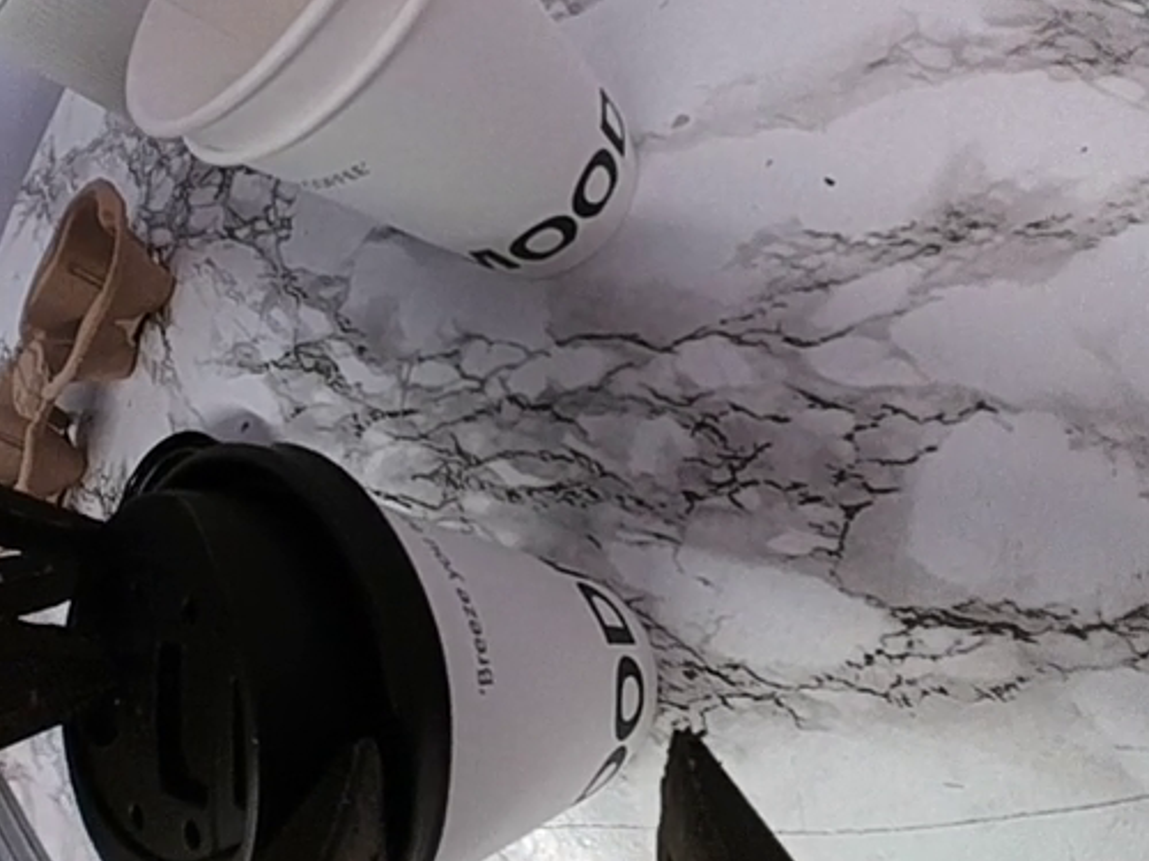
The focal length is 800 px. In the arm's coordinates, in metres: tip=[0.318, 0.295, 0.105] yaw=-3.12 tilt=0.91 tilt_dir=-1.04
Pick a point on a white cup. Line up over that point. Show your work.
White cup: at (437, 109)
Spot straight below the gripper: (745, 700)
Error right in the picture ≈ -0.027 m
Error up in the picture ≈ 0.123 m
Picture right, in the arm's axes = (cos(yaw), sin(yaw)) = (cos(-3.12), sin(-3.12)) = (-1.000, -0.022)
Picture up, in the arm's axes = (-sin(yaw), cos(yaw)) = (0.022, -1.000)
Move = error right × picture right + error up × picture up = -0.027 × (-1.000, -0.022) + 0.123 × (0.022, -1.000) = (0.030, -0.122) m
Target = tip + move = (0.318, 0.295) + (0.030, -0.122) = (0.348, 0.173) m
Distance to move = √(0.030² + (-0.122)²) = 0.126 m
Lined up before the move (within 0.02 m)? 0.126 ≥ 0.02, so no
